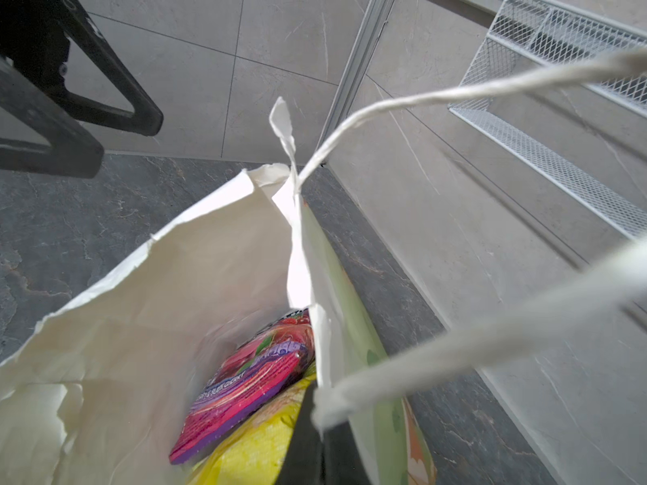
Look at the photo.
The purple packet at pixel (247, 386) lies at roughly 19.0cm from the camera.
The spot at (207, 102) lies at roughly 57.9cm from the camera.
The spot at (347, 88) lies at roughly 68.8cm from the camera.
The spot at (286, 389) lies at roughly 18.6cm from the camera.
